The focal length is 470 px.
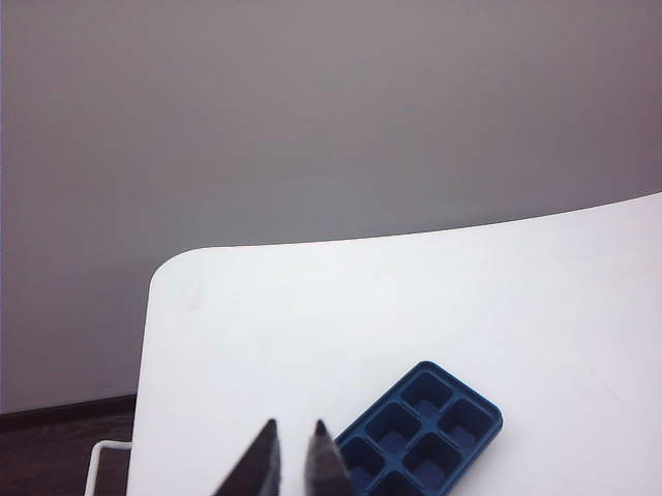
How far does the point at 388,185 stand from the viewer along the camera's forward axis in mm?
844

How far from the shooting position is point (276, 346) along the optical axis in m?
0.37

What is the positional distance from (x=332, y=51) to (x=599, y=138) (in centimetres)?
54.6

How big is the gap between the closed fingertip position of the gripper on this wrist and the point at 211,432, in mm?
243

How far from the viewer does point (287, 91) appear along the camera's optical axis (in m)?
0.69

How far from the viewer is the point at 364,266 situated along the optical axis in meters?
0.45

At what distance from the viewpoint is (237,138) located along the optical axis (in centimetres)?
72.2

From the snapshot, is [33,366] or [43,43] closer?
[43,43]

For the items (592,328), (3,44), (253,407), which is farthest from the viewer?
(3,44)

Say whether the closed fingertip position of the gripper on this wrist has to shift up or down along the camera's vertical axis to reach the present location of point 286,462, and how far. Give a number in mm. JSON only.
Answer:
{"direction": "down", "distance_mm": 96}

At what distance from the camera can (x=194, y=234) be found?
819mm

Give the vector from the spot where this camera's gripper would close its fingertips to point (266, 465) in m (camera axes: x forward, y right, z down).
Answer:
(-0.013, -0.004, 0.000)

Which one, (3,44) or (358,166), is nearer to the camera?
(3,44)

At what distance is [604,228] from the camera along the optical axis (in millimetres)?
509

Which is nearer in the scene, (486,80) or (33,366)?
(486,80)

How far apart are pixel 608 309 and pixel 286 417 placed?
29.1 centimetres

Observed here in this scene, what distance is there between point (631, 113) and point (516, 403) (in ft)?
2.50

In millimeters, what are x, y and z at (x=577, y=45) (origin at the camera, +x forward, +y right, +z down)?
(756, 381, -326)

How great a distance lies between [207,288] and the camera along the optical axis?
1.399 ft

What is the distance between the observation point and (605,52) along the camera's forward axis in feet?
2.54

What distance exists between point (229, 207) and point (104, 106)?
0.776ft

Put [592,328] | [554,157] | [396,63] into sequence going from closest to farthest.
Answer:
[592,328], [396,63], [554,157]

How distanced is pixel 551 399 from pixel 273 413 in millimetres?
197

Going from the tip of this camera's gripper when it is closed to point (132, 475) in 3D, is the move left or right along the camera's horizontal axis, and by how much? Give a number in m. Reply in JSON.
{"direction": "left", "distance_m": 0.117}

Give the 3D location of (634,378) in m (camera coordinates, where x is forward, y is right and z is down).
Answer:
(0.351, 0.219, 0.096)

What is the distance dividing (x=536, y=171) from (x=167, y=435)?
812 millimetres

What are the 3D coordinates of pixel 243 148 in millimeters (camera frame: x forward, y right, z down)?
(734, -150, -158)
